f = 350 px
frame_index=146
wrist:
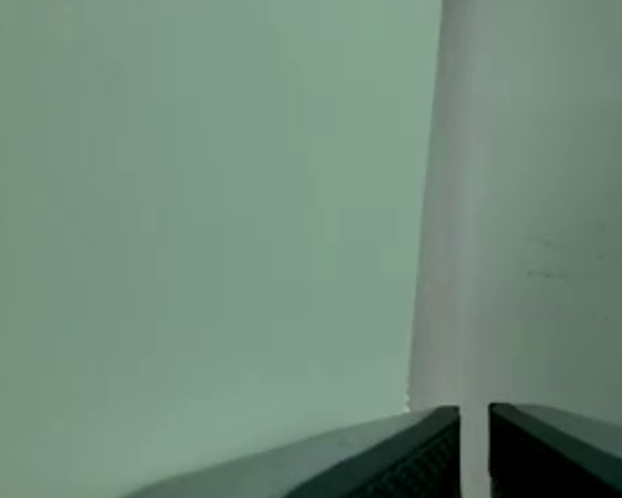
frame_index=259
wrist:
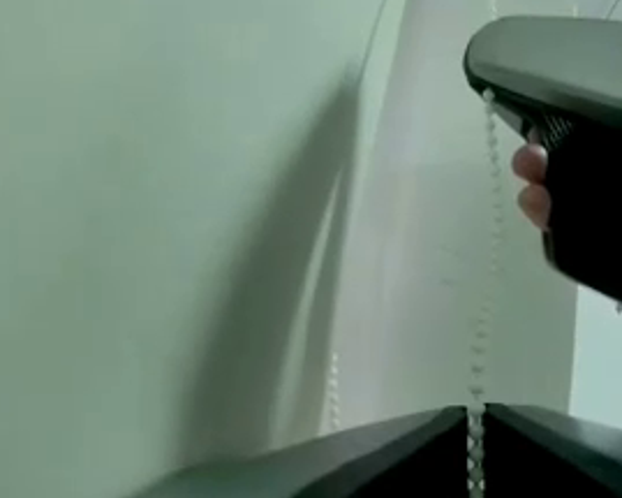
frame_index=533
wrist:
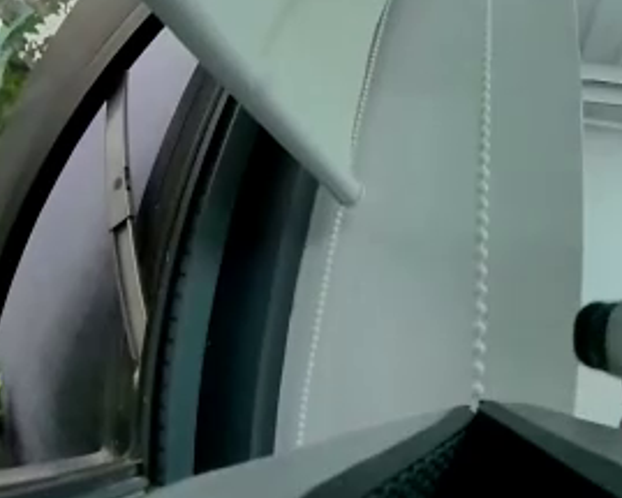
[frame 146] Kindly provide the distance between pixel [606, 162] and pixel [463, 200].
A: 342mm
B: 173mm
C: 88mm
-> C
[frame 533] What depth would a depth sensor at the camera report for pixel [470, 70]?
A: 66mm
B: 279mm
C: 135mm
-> B
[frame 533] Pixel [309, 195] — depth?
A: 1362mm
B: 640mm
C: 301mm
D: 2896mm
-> C
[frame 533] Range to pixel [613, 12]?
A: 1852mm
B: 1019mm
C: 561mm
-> B
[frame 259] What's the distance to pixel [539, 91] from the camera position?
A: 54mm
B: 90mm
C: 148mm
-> B
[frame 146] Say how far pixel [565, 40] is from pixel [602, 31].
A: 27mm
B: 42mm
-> A
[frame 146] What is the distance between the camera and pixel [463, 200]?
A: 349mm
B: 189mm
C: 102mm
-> B
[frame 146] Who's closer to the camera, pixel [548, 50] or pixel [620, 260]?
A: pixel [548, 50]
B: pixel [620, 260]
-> B
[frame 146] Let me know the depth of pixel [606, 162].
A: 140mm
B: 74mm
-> A
